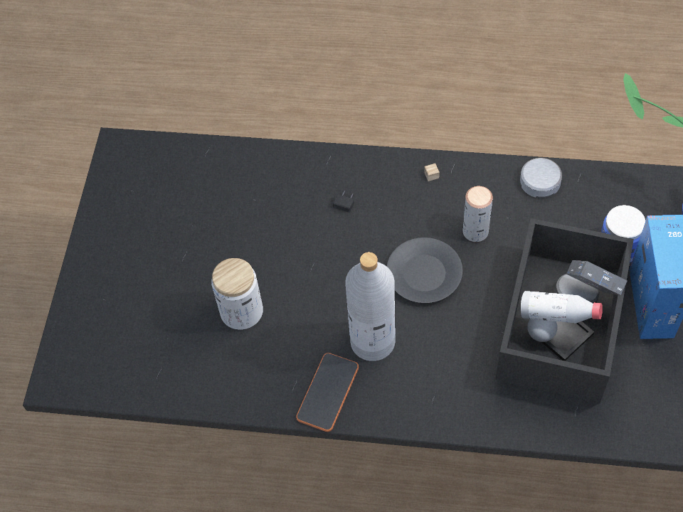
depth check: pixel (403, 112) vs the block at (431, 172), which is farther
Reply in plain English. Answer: Comparing the block at (431, 172) and pixel (403, 112), the more distant object is pixel (403, 112).
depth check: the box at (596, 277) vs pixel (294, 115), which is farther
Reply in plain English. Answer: Comparing pixel (294, 115) and the box at (596, 277), the more distant object is pixel (294, 115).
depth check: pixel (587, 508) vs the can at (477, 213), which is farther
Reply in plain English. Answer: Comparing the can at (477, 213) and pixel (587, 508), the more distant object is pixel (587, 508).
